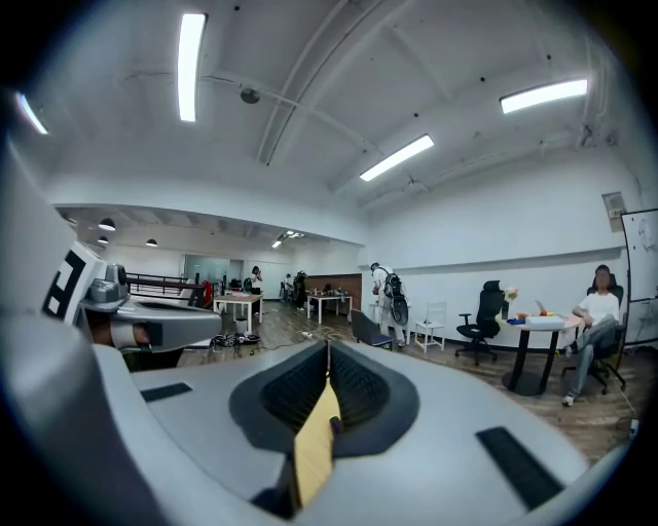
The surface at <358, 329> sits 1.878 metres from the camera.
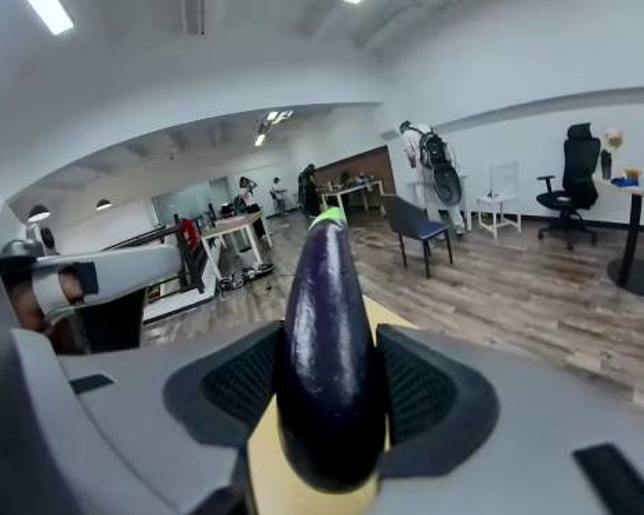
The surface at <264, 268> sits 3.001 metres from the camera.
